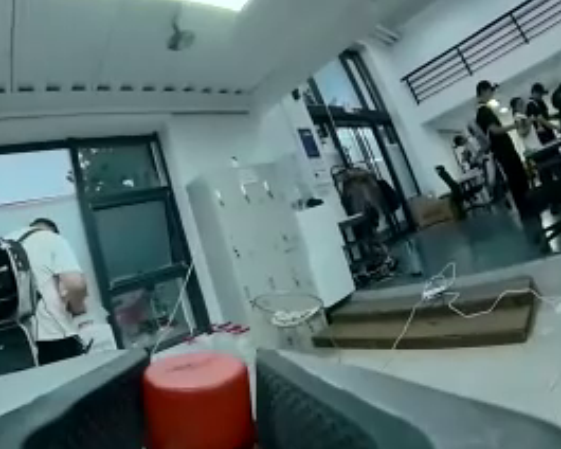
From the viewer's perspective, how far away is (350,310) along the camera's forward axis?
333.8cm

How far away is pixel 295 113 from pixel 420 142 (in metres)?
3.797

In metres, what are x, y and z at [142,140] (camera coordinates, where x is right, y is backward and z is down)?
(-1.542, -3.307, -0.951)

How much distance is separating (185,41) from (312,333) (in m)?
2.832

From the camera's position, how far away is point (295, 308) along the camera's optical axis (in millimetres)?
3056

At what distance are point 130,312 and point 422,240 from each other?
4580 mm

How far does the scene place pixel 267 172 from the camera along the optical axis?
3.355 metres

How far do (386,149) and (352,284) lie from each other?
4.293 m

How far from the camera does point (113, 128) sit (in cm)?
291.0

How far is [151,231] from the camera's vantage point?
123.95 inches

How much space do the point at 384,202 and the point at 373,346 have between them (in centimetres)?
291.8

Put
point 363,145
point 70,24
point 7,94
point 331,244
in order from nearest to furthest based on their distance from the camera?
point 70,24, point 7,94, point 331,244, point 363,145

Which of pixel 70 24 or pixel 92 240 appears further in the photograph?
pixel 92 240

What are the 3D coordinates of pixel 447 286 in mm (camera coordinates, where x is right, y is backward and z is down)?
(1489, -2801, 558)

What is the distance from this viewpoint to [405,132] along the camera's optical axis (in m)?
7.217

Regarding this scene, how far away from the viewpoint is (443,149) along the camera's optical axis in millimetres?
7333

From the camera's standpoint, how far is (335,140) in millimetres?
5793

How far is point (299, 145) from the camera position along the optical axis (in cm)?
460.8

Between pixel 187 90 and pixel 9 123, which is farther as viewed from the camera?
pixel 187 90

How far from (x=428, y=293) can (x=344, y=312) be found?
2.907ft

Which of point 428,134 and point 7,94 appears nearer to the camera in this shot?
point 7,94

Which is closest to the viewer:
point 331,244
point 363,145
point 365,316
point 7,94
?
point 7,94

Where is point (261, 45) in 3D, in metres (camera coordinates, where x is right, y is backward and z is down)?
(-0.136, -3.001, -1.828)
